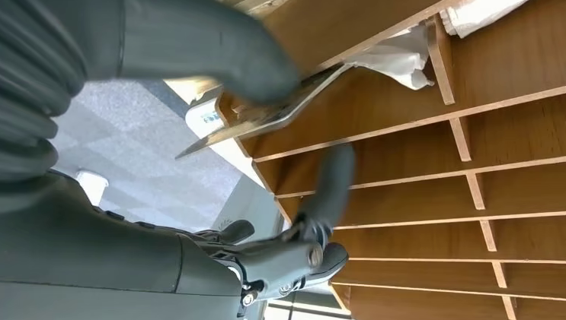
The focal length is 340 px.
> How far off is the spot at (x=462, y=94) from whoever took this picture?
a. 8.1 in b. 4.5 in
b.
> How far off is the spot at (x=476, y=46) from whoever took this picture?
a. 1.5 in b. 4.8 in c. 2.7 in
b.
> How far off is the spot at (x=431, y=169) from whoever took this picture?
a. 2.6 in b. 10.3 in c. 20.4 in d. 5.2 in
d.
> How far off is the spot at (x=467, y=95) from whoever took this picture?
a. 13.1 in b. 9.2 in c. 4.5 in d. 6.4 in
c.
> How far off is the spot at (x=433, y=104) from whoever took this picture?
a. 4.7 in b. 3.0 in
a.
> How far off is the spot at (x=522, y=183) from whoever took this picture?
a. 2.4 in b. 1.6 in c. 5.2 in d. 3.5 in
c.
